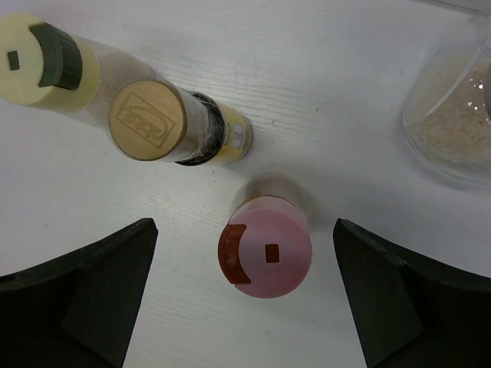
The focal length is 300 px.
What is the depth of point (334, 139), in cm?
23.8
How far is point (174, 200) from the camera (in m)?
0.261
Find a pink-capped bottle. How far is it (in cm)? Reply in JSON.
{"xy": [265, 247], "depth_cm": 14.7}
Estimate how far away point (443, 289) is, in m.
0.064
